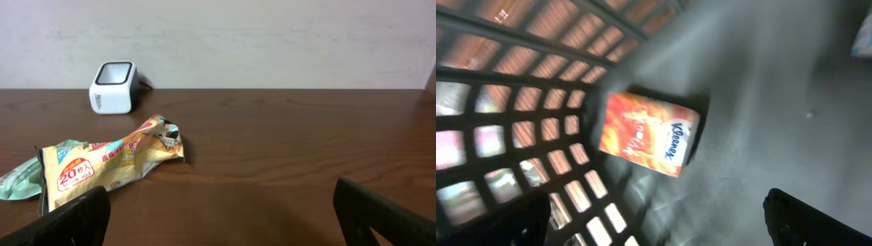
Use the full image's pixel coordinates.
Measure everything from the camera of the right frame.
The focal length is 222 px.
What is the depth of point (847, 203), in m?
0.157
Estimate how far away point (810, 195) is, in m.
0.165
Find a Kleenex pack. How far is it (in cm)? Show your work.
Position in the image: (649, 134)
Edges: (604, 120), (692, 145)
Apparent span = sqrt((692 - 604)**2 + (145 - 120)**2) = 91 px
True span ~ 7.3 cm
Distance = focal length * true span / apparent span = 222 * 7.3 / 91 = 17.8 cm
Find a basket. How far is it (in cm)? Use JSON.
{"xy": [519, 117], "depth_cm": 15.5}
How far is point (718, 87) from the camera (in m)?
0.175
